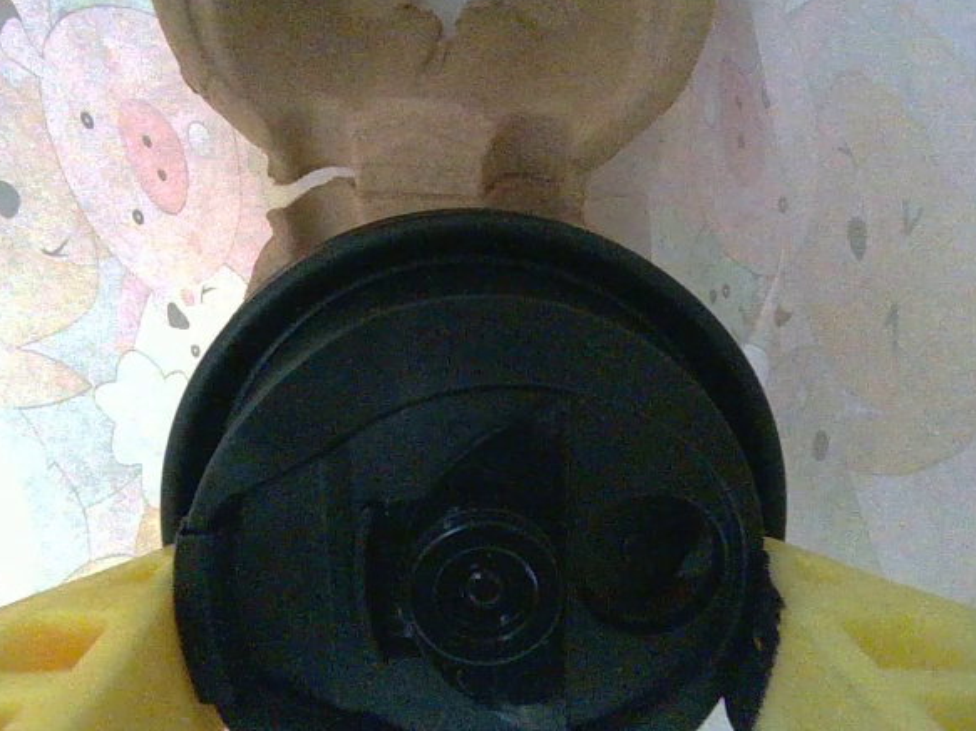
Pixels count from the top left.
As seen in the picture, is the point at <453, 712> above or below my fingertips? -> below
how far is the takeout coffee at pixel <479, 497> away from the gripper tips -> 0.9 in
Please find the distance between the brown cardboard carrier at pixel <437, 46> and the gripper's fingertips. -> 3.8 in
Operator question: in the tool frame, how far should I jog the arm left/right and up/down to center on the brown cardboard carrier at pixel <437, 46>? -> left 0.3 in, up 2.6 in
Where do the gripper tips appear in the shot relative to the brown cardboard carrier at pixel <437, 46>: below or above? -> below
